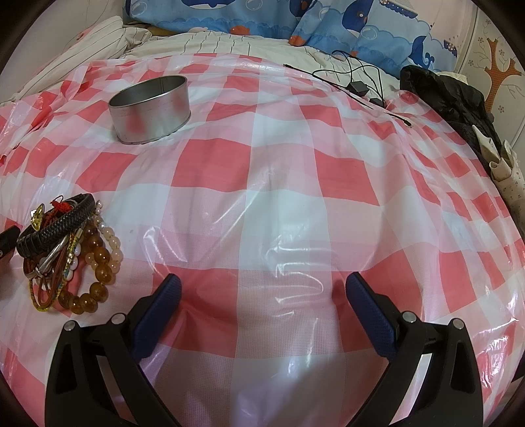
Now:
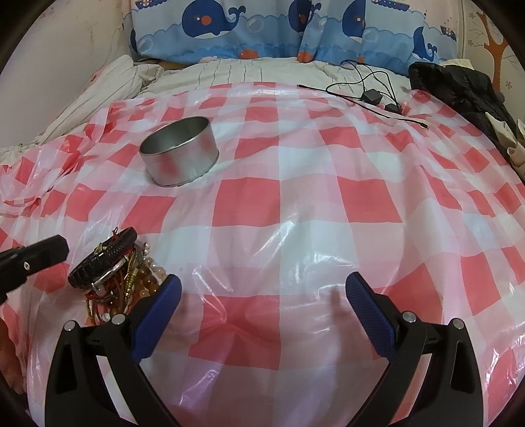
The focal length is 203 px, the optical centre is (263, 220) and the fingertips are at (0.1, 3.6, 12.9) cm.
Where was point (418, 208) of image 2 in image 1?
[398, 193]
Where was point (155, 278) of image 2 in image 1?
[102, 240]
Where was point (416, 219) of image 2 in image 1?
[395, 205]
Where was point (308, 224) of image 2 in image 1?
[278, 193]
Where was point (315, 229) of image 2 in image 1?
[284, 200]
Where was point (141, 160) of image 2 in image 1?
[109, 115]
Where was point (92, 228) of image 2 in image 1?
[47, 184]
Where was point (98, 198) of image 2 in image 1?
[59, 153]
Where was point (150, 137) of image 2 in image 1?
[122, 92]
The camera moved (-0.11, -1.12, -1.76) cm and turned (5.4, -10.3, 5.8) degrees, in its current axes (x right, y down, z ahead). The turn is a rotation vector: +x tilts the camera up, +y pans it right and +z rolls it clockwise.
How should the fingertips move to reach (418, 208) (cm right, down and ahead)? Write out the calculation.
Match in image 1: (398, 193)
Lens distortion: too large to triangulate
Depth by eye ≈ 14.6 cm
Right of the camera ≈ 14.2 cm
Down from the camera ≈ -1.1 cm
Offset = (right, down, depth) - fingertips = (14.2, -1.1, 14.6) - (0.1, 3.6, 12.9) = (14.1, -4.7, 1.7) cm
If I closed now, would that point be between the fingertips? no
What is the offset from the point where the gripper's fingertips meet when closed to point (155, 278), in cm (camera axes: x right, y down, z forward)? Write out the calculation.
Match in image 1: (102, 240)
Lens distortion: too large to triangulate
Depth by eye ≈ 13.5 cm
Right of the camera ≈ -8.3 cm
Down from the camera ≈ 4.5 cm
Offset = (right, down, depth) - fingertips = (-8.3, 4.5, 13.5) - (0.1, 3.6, 12.9) = (-8.4, 0.9, 0.6) cm
If I closed now, would that point be between the fingertips? no
